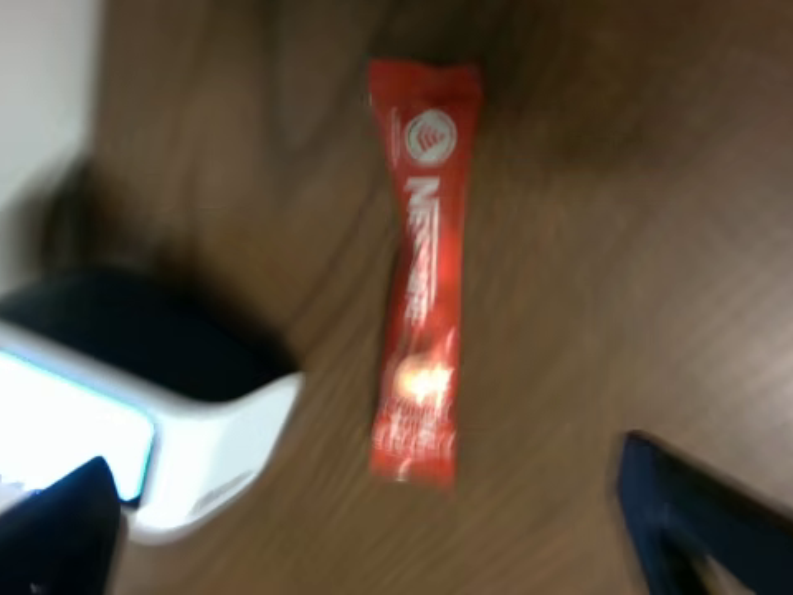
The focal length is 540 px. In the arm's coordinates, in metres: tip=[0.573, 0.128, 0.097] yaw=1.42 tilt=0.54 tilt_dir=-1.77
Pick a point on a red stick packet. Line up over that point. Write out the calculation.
Red stick packet: at (427, 98)
Going straight down, the gripper lands at: (514, 299)
Gap right in the picture ≈ -0.033 m
Gap up in the picture ≈ 0.061 m
Picture right, in the arm's axes = (cos(yaw), sin(yaw)) = (cos(1.42), sin(1.42)) = (0.150, 0.989)
Picture up, in the arm's axes = (-sin(yaw), cos(yaw)) = (-0.989, 0.150)
Move = gap right * picture right + gap up * picture up = -0.033 * (0.150, 0.989) + 0.061 * (-0.989, 0.150) = (-0.065, -0.023) m
Target = tip + move = (0.573, 0.128) + (-0.065, -0.023) = (0.508, 0.105) m
Distance to move = sqrt((-0.065)^2 + (-0.023)^2) = 0.069 m
Lined up already (within 0.02 m)? 0.069 >= 0.02, so no
